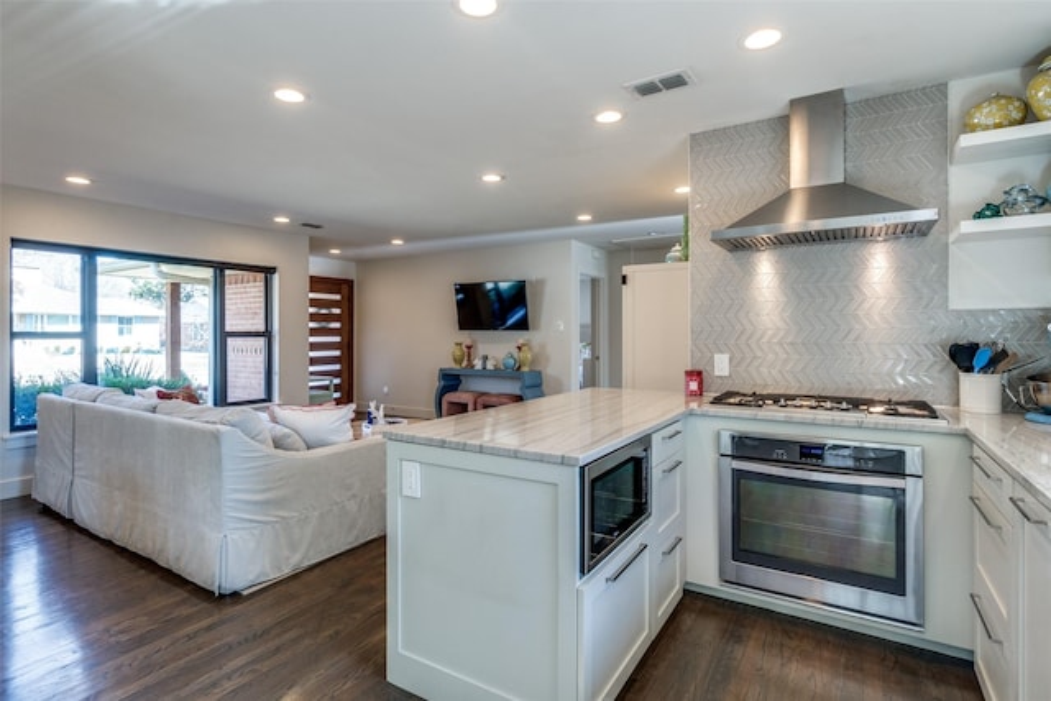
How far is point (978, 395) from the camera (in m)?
2.340
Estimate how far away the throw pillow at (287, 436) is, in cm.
305.7
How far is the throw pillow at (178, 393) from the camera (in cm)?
430.5
